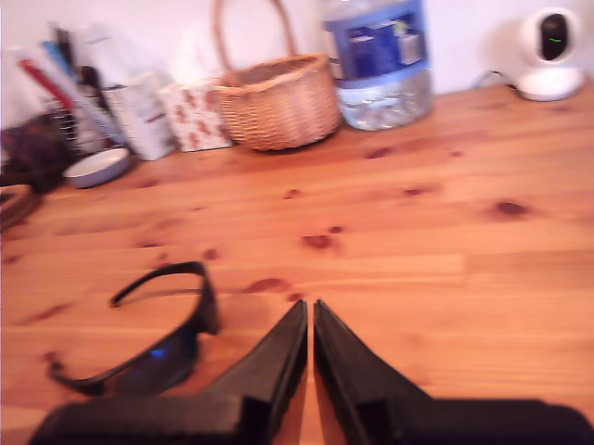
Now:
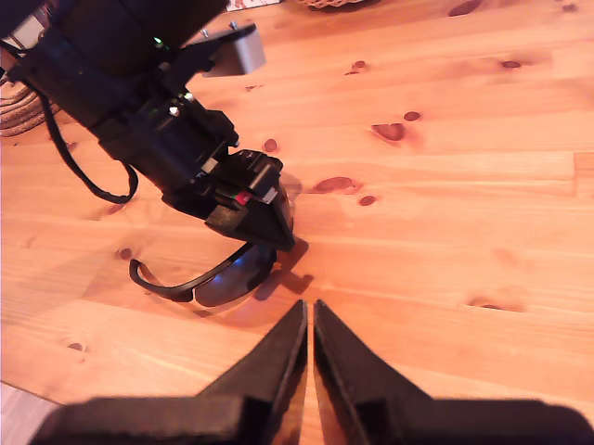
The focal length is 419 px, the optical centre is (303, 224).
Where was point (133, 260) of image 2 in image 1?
[55, 362]
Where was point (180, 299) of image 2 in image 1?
[100, 395]
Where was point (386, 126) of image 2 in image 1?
[313, 237]
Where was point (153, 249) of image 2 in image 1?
[81, 351]
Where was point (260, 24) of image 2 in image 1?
[211, 162]
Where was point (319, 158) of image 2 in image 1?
[254, 264]
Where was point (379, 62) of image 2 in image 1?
[309, 190]
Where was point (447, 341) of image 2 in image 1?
hidden
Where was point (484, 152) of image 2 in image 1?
[393, 256]
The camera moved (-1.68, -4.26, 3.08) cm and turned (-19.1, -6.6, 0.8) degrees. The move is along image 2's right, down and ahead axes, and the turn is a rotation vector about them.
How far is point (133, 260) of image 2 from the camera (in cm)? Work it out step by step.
In image 1: (55, 362)
Lens distortion: small
With the camera's turn undone = (55, 362) rotated by (19.1, 6.6, -0.8) degrees = (127, 217)
Parallax in y = 217 - 260 = -43 px
Pixels from centre = 217 - 224 = -7 px
Depth = (focal length * move down - pixels from centre * move ahead) / parallax = (419 * (-4.26) - (-7) * 3.08) / (-43) = (-1784.94 - (-21.56)) / (-43) = -1763.38 / (-43) = 41.0 cm
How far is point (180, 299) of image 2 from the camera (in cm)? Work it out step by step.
In image 1: (100, 395)
Lens distortion: small
With the camera's turn undone = (100, 395) rotated by (19.1, 6.6, -0.8) degrees = (170, 245)
Parallax in y = 245 - 299 = -54 px
Pixels from centre = 245 - 224 = 21 px
Depth = (focal length * move down - pixels from centre * move ahead) / parallax = (419 * (-4.26) - 21 * 3.08) / (-54) = (-1784.94 - 64.68) / (-54) = -1849.62 / (-54) = 34.3 cm
